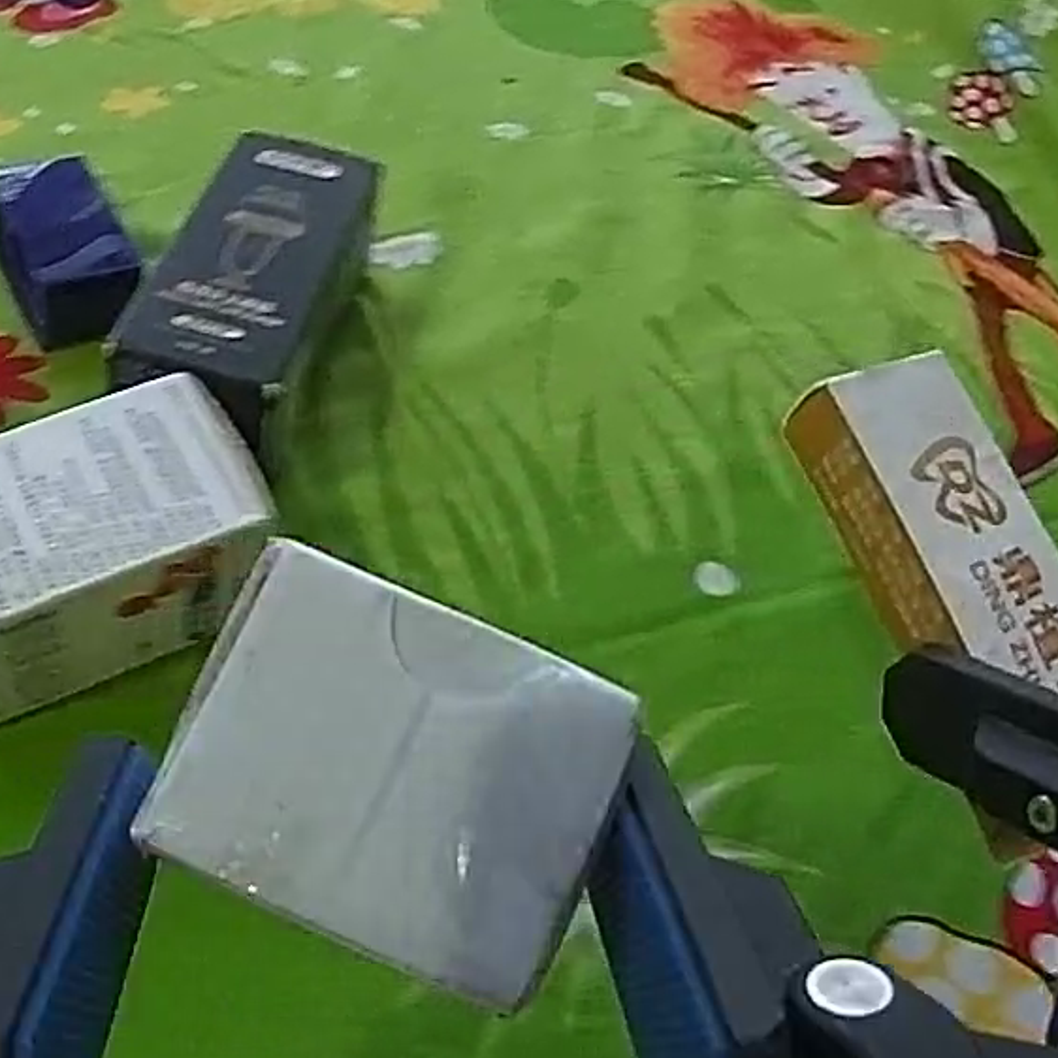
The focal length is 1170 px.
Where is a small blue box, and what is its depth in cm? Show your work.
Location: (55, 241)
Edge pixels: (2, 275), (121, 218)
Apparent size = sqrt((121 - 2)^2 + (275 - 218)^2) = 132 px
Actual size ≈ 3.3 cm
Depth = focal length * actual size / apparent size = 1170 * 3.3 / 132 = 29.2 cm
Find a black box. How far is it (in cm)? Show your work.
Location: (253, 270)
Edge pixels: (172, 237), (334, 321)
Apparent size = sqrt((334 - 172)^2 + (321 - 237)^2) = 182 px
Actual size ≈ 4.2 cm
Depth = focal length * actual size / apparent size = 1170 * 4.2 / 182 = 27.0 cm
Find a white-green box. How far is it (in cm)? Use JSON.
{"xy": [74, 543], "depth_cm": 20.5}
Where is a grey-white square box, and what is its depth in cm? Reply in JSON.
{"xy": [384, 778], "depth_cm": 10.5}
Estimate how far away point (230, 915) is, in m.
0.207
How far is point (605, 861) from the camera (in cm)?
10.8
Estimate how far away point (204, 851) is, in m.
0.101
